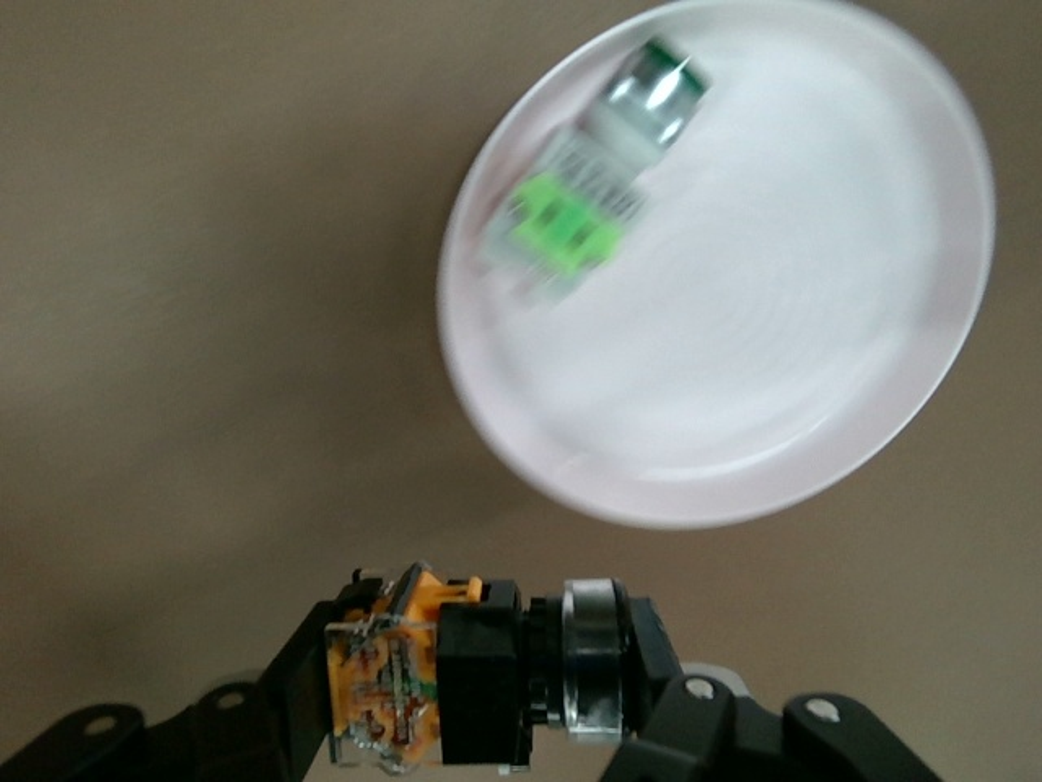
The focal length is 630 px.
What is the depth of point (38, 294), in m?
0.229
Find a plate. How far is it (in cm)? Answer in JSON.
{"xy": [783, 310], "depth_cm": 23.4}
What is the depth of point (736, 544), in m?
0.287
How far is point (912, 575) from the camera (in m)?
0.297
